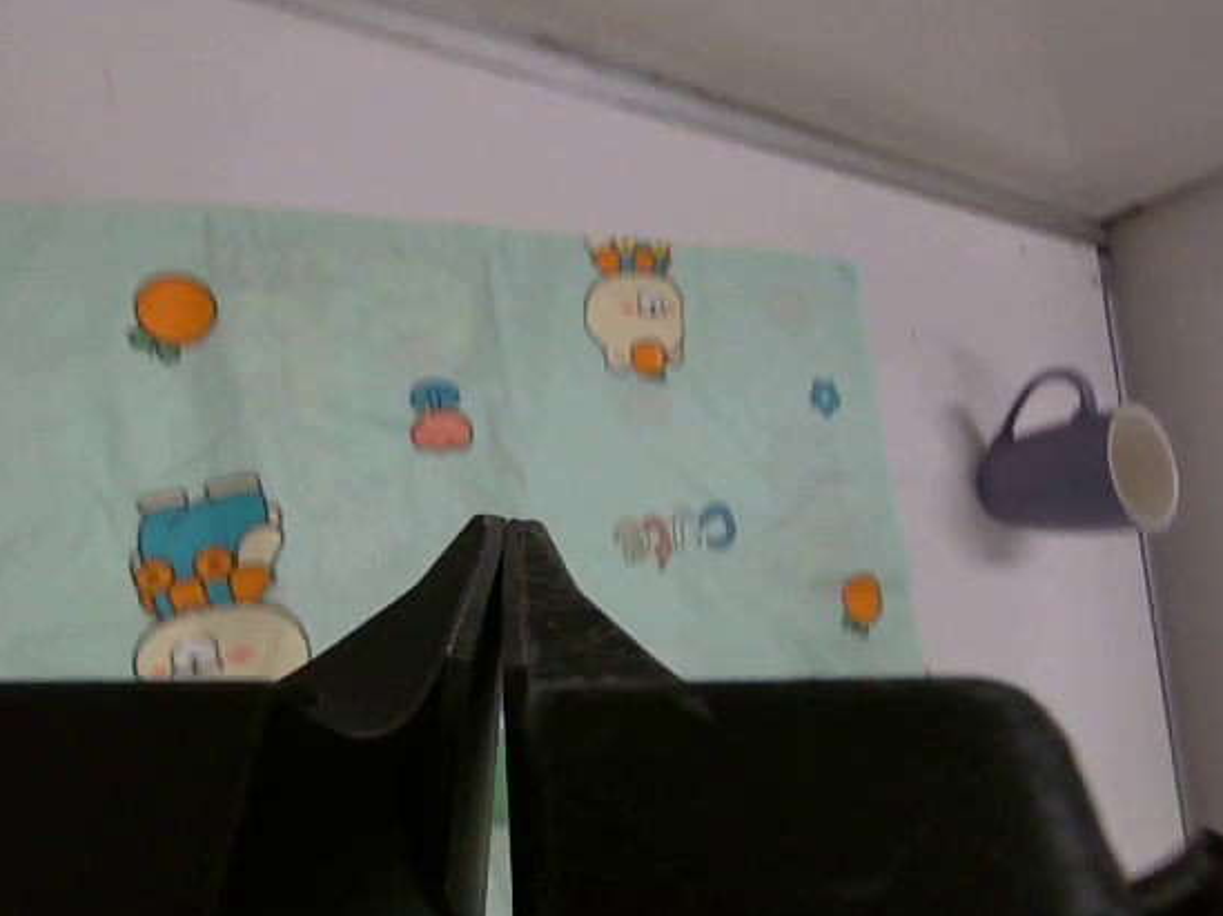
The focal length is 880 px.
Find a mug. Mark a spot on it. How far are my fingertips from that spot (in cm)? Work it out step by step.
Where the fingertips would meet: pixel (502, 533), depth: about 14.9 cm
Mug: pixel (1077, 462), depth: about 57.2 cm
Ahead = object depth - fingertip depth = 57.2 - 14.9 = 42.3 cm
Right of the fingertips: about 36.3 cm
Down from the fingertips: about 0.0 cm
Total distance = sqrt(ahead^2 + right^2 + down^2) = sqrt(42.3^2 + 36.3^2 + 0.0^2) = 55.7 cm
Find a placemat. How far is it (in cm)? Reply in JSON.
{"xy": [375, 406], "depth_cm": 43.0}
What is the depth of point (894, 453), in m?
0.609
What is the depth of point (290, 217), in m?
0.428
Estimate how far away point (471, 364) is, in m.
0.460
